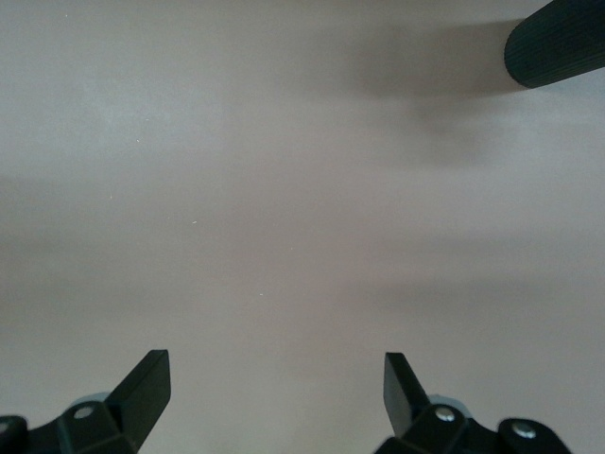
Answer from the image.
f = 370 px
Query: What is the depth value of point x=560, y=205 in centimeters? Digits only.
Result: 55.3
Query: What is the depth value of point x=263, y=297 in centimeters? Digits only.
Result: 57.8
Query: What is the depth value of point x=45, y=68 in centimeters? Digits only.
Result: 51.6
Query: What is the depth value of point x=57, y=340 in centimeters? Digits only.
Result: 59.1
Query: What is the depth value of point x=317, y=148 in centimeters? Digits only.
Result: 53.7
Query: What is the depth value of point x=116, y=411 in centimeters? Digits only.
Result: 11.3
